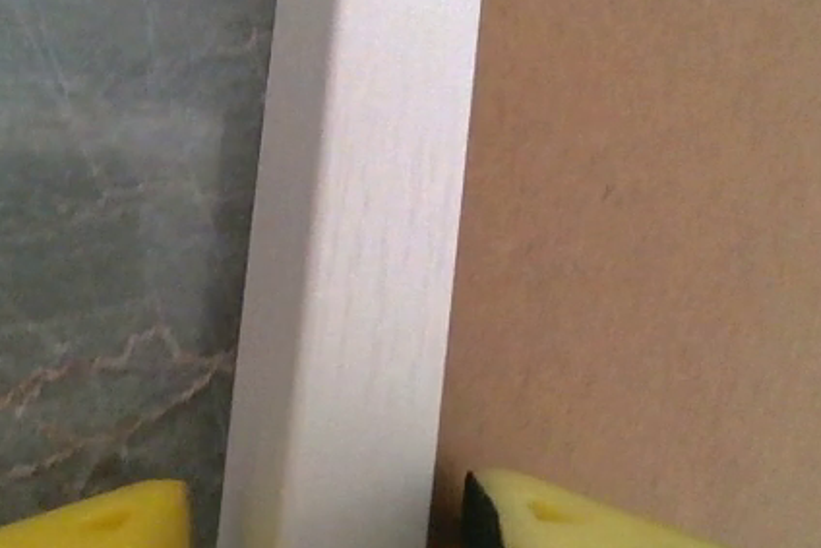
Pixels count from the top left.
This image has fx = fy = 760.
how far do I still have to push forward to be even with the brown backing board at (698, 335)
(A) 1.3 inches
(B) 0.7 inches

(A) 1.3 inches

For alignment with the brown backing board, would you move the gripper left or right?
(A) left
(B) right

(B) right

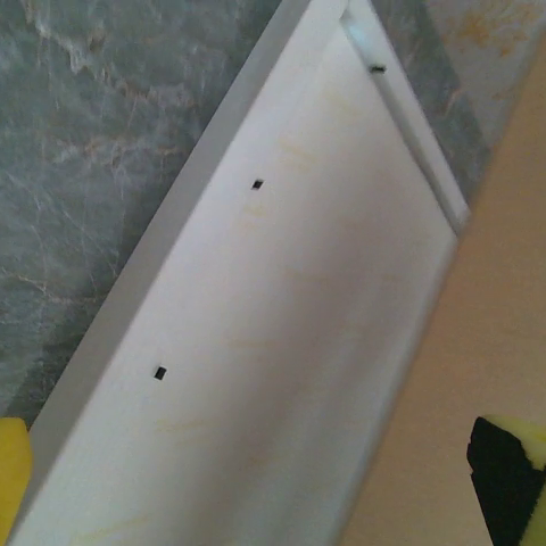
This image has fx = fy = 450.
how far do I still have to push forward to be even with the brown backing board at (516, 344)
(A) 4.8 inches
(B) 6.9 inches
(C) 2.3 inches
(D) 3.4 inches

(C) 2.3 inches

For alignment with the brown backing board, would you move the gripper left or right?
(A) left
(B) right

(B) right

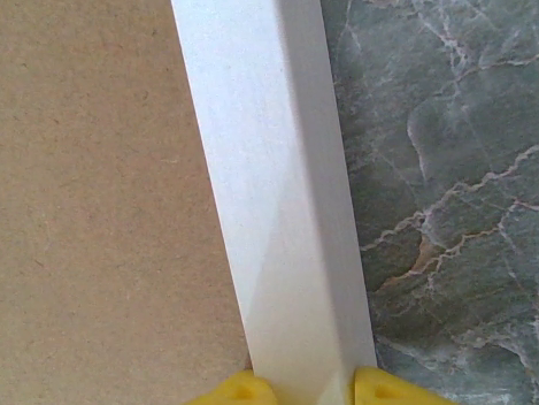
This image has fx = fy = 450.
how far do I still have to push forward to be even with the white strip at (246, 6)
Answer in inches.

0.5 inches

For alignment with the white strip, would you move the gripper left or right?
(A) left
(B) right

(A) left

